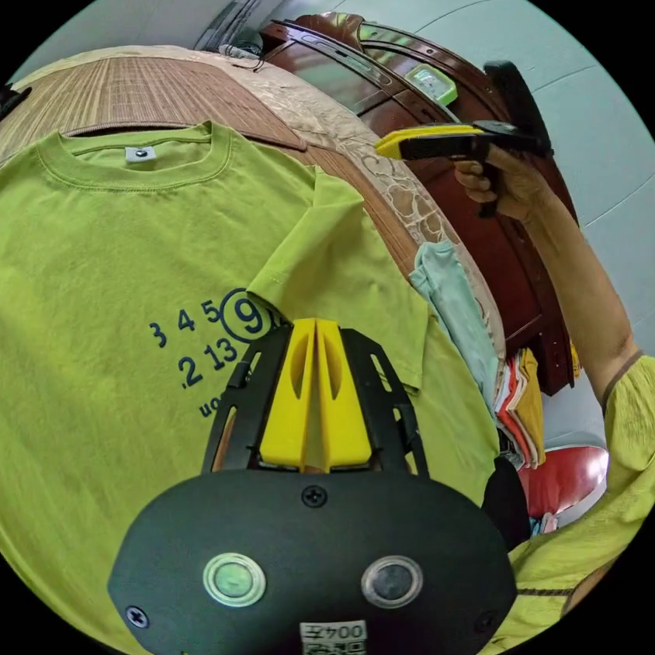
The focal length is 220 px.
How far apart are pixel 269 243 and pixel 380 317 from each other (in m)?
0.196

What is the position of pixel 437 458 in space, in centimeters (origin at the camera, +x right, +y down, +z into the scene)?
(18.8, 22.0, 30.5)

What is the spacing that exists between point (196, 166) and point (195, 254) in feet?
0.484

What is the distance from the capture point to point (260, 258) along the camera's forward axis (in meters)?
0.233

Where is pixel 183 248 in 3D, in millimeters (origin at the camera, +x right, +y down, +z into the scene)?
(-136, -75, 172)

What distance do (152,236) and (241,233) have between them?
0.330 feet

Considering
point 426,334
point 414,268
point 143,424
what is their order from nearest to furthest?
1. point 143,424
2. point 426,334
3. point 414,268

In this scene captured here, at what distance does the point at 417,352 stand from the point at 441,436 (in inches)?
6.35

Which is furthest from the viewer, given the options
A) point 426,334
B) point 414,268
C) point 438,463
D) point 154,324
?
point 414,268

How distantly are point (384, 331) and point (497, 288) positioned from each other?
84.3 centimetres

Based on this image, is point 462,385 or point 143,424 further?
point 462,385

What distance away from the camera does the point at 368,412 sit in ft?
0.248

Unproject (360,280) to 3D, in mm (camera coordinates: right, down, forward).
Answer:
(52, -73, 334)

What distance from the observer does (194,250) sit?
7.07 inches

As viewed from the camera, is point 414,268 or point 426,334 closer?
point 426,334

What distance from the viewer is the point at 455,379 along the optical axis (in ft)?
1.446

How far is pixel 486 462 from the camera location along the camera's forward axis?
0.437m

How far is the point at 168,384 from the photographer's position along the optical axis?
0.132 meters

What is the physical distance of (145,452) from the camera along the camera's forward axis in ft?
0.337

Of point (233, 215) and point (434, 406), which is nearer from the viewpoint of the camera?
point (233, 215)

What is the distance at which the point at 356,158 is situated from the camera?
0.673 metres

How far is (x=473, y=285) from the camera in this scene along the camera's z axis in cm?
74.2

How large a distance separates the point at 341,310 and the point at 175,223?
0.220 m
